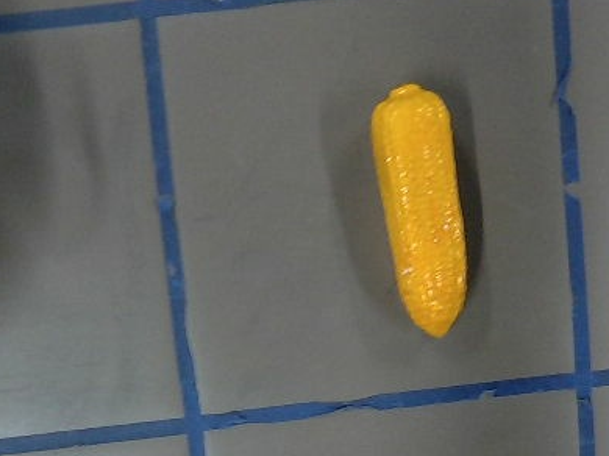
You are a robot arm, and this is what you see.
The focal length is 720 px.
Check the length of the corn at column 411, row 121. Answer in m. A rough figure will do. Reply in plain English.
The span of the corn at column 411, row 121 along its longest direction is 0.14 m.

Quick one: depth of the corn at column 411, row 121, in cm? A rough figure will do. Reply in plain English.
The distance from the camera to the corn at column 411, row 121 is 38 cm.

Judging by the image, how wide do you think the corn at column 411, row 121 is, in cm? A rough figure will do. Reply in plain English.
To fit around the corn at column 411, row 121, the fingers should spread 4 cm.

